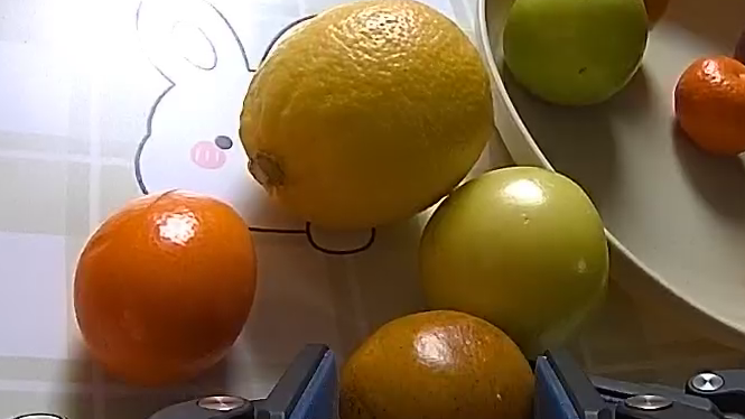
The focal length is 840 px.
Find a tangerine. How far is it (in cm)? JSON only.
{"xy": [166, 287], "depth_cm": 15.5}
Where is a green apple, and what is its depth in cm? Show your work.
Position in the image: (513, 259)
Endpoints: (435, 210), (603, 296)
Span in the image = sqrt((603 - 435)^2 + (296 - 210)^2) = 189 px
Real span ≈ 4.5 cm
Depth = focal length * real span / span in the image = 840 * 4.5 / 189 = 20.0 cm
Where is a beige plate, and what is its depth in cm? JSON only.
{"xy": [673, 197], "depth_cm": 27.7}
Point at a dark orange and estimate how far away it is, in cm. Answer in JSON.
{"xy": [438, 399], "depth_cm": 14.5}
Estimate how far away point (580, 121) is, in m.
0.279
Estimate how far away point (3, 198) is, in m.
0.182
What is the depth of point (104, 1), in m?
0.232
